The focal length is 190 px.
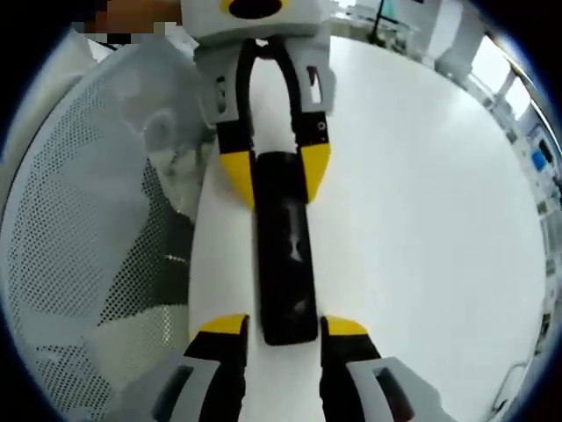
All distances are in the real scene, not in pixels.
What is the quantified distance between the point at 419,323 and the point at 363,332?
0.124 m

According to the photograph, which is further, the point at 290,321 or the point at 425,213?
the point at 425,213

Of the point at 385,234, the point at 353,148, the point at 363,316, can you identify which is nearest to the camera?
the point at 363,316

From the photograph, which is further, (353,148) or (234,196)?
(353,148)

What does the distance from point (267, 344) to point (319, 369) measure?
2.15 inches

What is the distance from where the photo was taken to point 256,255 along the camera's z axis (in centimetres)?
15.2

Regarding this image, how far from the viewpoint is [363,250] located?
15.7cm

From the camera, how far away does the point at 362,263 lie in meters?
0.153

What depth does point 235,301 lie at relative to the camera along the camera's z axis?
5.55 inches

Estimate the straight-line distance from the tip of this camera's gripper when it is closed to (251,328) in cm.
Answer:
5.0

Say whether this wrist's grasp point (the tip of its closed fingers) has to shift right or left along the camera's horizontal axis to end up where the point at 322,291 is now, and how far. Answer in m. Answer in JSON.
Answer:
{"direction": "right", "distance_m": 0.023}

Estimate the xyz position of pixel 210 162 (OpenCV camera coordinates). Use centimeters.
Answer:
(-7.4, -6.3, 17.6)

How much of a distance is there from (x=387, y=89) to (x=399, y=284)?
0.339 metres

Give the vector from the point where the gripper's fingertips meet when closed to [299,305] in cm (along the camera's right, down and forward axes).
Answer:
(0.2, 0.7, 0.3)

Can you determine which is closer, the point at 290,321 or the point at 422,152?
the point at 290,321

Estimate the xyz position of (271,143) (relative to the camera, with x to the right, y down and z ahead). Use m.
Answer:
(-0.011, -0.086, 0.190)

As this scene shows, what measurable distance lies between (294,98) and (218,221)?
4.72 inches

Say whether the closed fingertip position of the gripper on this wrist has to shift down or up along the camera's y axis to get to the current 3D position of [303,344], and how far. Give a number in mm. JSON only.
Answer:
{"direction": "down", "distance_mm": 48}

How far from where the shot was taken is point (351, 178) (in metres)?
0.179

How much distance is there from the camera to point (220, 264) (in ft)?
0.487

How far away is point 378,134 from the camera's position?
0.200 m

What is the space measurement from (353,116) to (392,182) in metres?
0.108

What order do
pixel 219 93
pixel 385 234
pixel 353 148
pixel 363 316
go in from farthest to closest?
1. pixel 353 148
2. pixel 385 234
3. pixel 363 316
4. pixel 219 93

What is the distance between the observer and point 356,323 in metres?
0.087

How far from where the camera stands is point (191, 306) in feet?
0.451

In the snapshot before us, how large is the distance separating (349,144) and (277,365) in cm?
24.0

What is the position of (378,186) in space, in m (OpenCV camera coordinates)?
(0.102, -0.038, 0.176)
